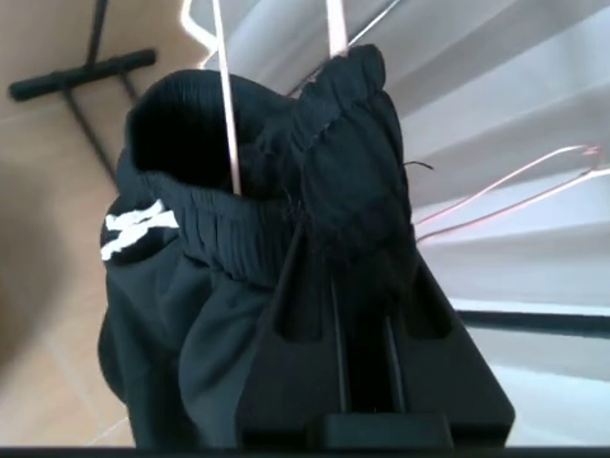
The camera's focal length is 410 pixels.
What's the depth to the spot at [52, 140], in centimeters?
106.4 centimeters
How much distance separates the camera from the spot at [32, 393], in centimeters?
103.6 centimeters
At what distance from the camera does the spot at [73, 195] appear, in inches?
42.6 inches
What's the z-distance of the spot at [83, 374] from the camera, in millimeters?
1100 millimeters
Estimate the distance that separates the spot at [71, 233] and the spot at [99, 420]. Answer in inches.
20.3 inches
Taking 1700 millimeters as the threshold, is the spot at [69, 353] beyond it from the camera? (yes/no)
no
